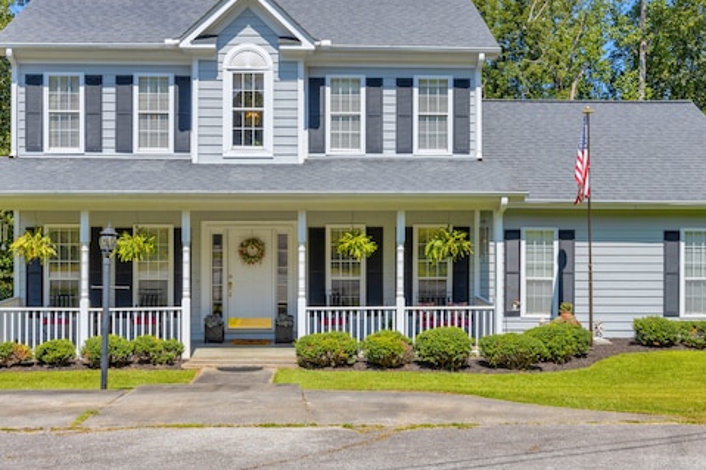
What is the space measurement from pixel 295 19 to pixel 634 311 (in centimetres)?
974

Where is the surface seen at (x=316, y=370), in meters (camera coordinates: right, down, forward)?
(-0.65, 2.39, 12.35)

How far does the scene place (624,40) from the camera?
28564 millimetres

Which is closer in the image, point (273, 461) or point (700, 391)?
point (273, 461)

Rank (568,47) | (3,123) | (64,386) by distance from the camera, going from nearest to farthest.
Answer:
(64,386), (3,123), (568,47)

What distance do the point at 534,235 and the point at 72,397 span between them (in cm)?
990

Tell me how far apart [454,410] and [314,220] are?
6.98 m

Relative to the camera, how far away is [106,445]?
7009 mm

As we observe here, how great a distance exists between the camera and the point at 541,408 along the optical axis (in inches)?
359

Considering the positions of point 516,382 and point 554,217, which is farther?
point 554,217

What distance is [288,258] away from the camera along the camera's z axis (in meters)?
15.1

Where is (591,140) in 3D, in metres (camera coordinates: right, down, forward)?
(5.69, -2.25, 17.06)

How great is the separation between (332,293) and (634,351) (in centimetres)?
615

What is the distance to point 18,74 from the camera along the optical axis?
47.8 feet

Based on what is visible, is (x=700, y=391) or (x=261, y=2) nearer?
(x=700, y=391)

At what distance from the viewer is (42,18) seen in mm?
15212

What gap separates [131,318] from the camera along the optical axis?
14.0 m

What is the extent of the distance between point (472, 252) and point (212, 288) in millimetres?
5506

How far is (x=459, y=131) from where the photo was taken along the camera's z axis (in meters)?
15.2

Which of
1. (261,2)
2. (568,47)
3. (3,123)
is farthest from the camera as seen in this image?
(568,47)

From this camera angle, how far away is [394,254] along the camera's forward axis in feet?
49.8

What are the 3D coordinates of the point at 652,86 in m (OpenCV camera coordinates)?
(12.66, -6.30, 30.40)

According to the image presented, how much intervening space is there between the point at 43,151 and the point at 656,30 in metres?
24.3
